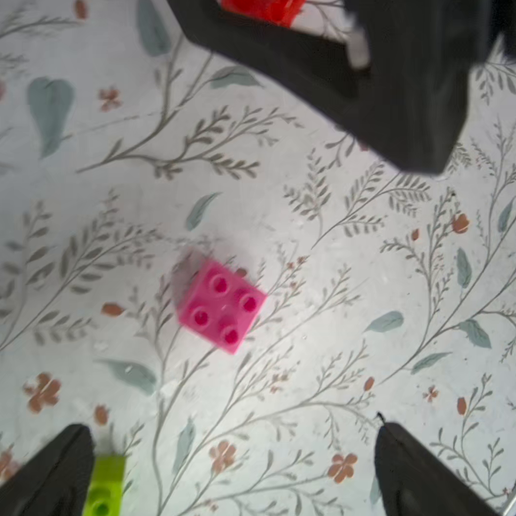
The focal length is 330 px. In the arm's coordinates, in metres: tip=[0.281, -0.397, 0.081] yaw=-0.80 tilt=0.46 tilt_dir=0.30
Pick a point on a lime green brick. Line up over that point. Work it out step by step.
Lime green brick: at (99, 503)
Where the gripper would land: (212, 355)
Error right in the image ≈ -0.050 m
Error up in the image ≈ -0.052 m
Image right, in the arm's axes = (cos(yaw), sin(yaw)) = (cos(-0.80), sin(-0.80)) = (0.697, -0.717)
Image up, in the arm's axes = (-sin(yaw), cos(yaw)) = (0.717, 0.697)
Move = error right * image right + error up * image up = -0.050 * (0.697, -0.717) + (-0.052) * (0.717, 0.697) = (-0.072, 0.000) m
New position = tip + move = (0.281, -0.397) + (-0.072, 0.000) = (0.209, -0.397) m
Distance to move = sqrt((-0.072)^2 + 0.000^2) = 0.072 m
Lined up before the move (within 0.02 m)? 0.072 >= 0.02, so no
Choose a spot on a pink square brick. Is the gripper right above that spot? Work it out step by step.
Pink square brick: at (222, 305)
Where the gripper would land: (212, 355)
Error right in the image ≈ 0.004 m
Error up in the image ≈ 0.026 m
Image right, in the arm's axes = (cos(yaw), sin(yaw)) = (cos(-0.80), sin(-0.80)) = (0.697, -0.717)
Image up, in the arm's axes = (-sin(yaw), cos(yaw)) = (0.717, 0.697)
Move = error right * image right + error up * image up = 0.004 * (0.697, -0.717) + 0.026 * (0.717, 0.697) = (0.021, 0.015) m
New position = tip + move = (0.281, -0.397) + (0.021, 0.015) = (0.302, -0.382) m
Distance to move = sqrt(0.021^2 + 0.015^2) = 0.026 m
Lined up (within 0.02 m)? 0.026 >= 0.02, so no
